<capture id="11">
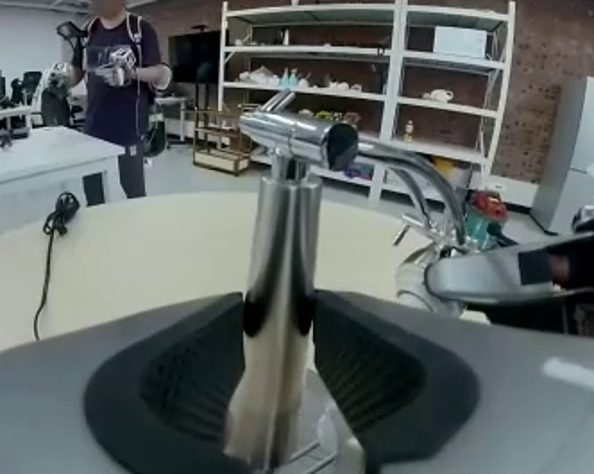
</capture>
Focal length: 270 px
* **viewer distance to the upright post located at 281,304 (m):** 0.09
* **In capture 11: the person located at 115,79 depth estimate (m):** 0.92
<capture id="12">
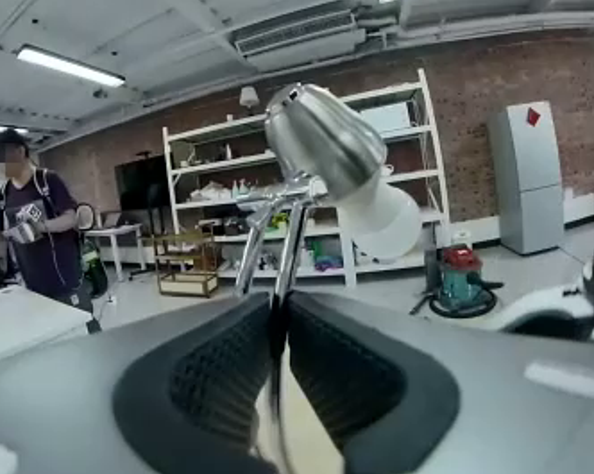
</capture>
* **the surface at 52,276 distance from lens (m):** 1.23
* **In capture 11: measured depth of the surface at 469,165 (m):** 2.68
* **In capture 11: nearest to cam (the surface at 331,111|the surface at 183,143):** surface at 331,111
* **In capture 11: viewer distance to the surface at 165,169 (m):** 2.92
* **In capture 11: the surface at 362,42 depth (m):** 2.53
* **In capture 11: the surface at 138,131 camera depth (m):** 1.24
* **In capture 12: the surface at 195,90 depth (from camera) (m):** 3.37
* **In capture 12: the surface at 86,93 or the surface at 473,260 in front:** surface at 473,260
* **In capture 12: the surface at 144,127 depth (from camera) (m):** 3.78
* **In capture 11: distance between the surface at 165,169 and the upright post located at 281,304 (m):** 3.33
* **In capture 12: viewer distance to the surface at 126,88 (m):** 3.33
